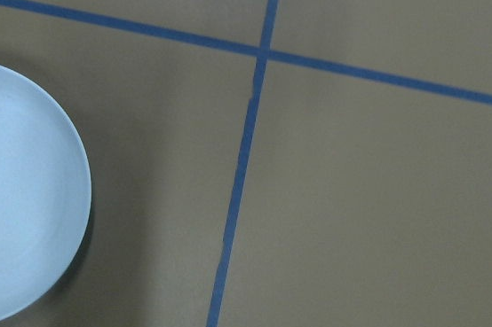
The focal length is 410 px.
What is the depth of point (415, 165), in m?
0.405
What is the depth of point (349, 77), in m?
0.403
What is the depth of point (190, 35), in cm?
39.4
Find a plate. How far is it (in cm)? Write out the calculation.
Location: (20, 174)
Opposite edges: (19, 74), (19, 310)
Span in the image = 310 - 74 = 236 px
Physical span ≈ 20.6 cm
Depth = focal length · physical span / span in the image = 410 · 20.6 / 236 = 35.8 cm
